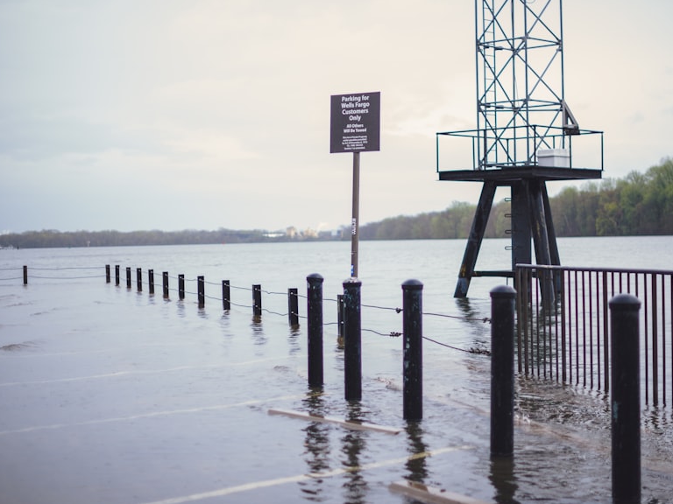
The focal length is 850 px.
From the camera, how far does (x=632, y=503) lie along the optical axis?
5358 mm

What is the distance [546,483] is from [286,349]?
897cm

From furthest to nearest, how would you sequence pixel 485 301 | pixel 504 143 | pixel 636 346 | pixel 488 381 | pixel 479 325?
pixel 485 301
pixel 504 143
pixel 479 325
pixel 488 381
pixel 636 346

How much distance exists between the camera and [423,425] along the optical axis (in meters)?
7.83

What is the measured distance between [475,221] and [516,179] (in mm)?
2812

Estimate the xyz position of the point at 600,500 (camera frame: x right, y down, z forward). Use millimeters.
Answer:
(1719, 1616, 5469)

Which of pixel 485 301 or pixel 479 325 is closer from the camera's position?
pixel 479 325

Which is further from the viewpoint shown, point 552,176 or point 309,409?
point 552,176

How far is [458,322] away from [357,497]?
52.6 ft

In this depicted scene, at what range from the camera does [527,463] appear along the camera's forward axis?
6394 millimetres

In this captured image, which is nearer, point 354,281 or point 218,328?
point 354,281

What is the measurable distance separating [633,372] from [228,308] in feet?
60.4

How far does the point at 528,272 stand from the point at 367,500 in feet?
17.8

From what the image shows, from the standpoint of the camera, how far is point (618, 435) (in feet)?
17.8

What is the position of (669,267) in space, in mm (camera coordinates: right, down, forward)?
(24970, 1150, 62737)

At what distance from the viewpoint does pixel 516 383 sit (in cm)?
1017

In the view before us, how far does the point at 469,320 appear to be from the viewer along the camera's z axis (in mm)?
21842

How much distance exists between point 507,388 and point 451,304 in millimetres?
23871

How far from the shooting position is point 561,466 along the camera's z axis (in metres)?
6.28

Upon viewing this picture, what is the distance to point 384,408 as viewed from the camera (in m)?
8.73

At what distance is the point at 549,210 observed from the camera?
27.7 m

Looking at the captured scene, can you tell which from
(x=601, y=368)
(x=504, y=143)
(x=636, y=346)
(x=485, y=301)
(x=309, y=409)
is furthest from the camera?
(x=485, y=301)

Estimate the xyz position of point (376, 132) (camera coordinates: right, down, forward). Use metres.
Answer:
(0.59, -1.77, 12.48)
